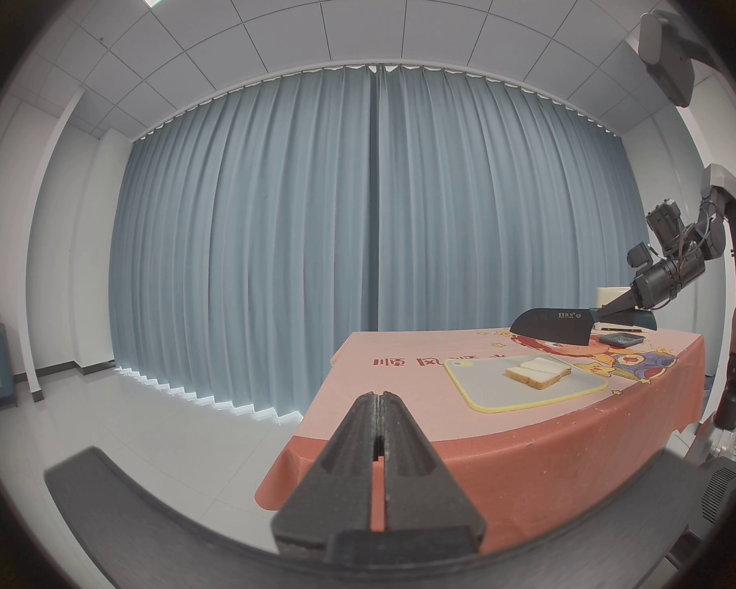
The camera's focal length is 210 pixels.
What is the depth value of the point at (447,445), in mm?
I'd estimate 169 millimeters.
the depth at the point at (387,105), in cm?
Depth: 115.6 centimeters.
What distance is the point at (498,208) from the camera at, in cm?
Roughly 116.2 centimeters.
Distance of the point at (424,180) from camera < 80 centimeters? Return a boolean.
False
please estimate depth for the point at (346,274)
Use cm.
About 121.2 centimeters from the camera.
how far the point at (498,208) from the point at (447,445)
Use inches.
My estimate is 57.3 inches.
